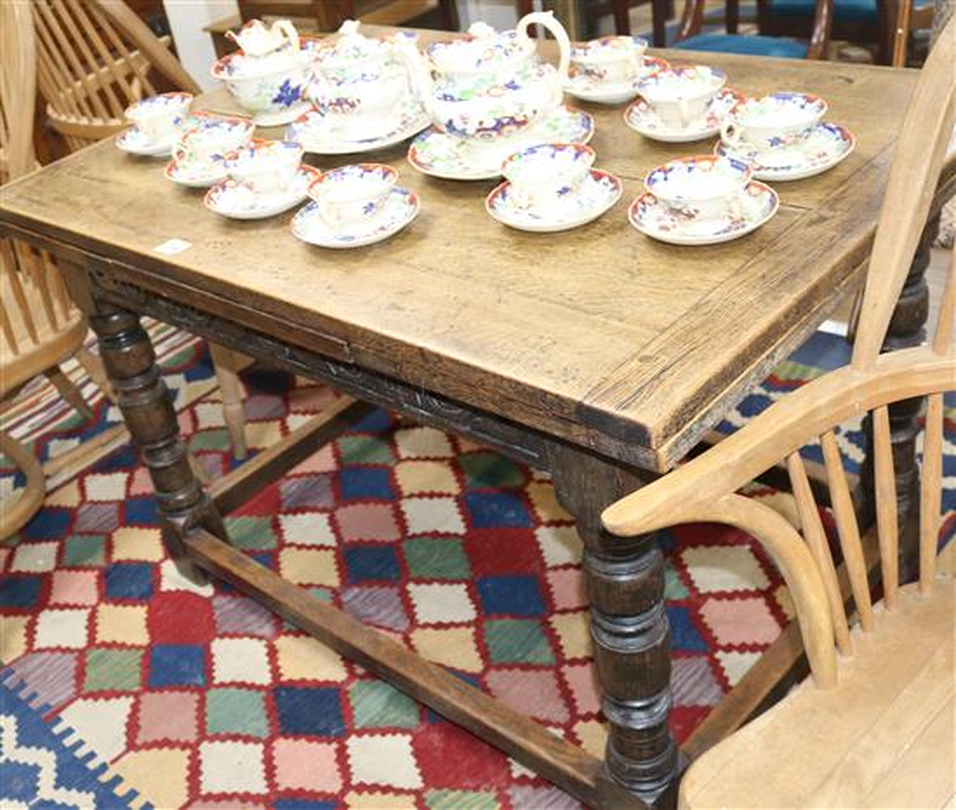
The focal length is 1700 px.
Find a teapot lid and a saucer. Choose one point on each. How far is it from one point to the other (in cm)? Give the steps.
Teapot lid: at (480, 49), depth ≈ 203.9 cm
Saucer: at (494, 153), depth ≈ 205.7 cm
Offset across the image ≈ 12.3 cm
Depth offset = 205.7 − 203.9 = 1.8 cm
Total distance = √(offset across the image² + depth offset²) = √(12.3² + 1.8²) = 12.4 cm
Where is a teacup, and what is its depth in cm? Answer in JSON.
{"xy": [772, 120], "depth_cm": 195.4}
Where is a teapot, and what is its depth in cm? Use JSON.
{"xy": [491, 80], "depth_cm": 201.1}
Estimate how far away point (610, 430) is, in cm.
164.5
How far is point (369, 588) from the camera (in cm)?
262.5
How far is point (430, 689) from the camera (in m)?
2.223
